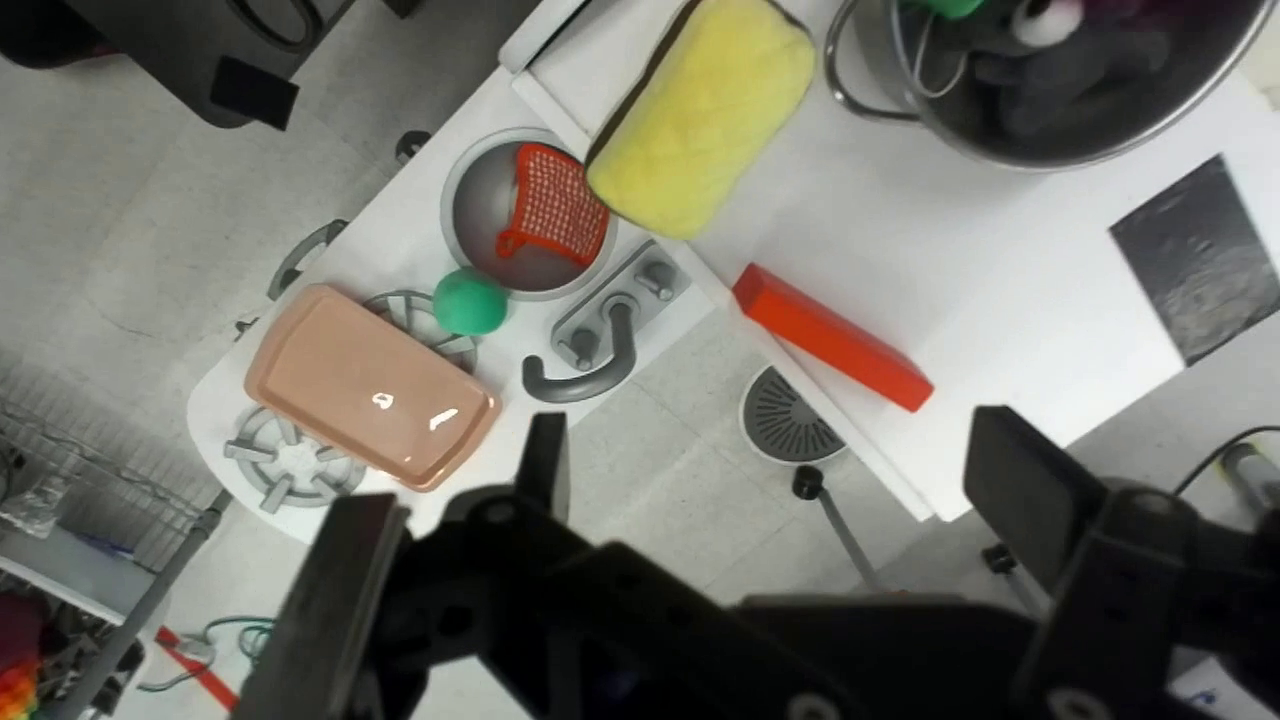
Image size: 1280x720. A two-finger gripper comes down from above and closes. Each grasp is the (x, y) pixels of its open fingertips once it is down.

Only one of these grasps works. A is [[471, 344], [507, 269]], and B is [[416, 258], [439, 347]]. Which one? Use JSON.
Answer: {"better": "A", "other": "slips"}

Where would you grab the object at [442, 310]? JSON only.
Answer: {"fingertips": [[462, 253], [479, 343]]}

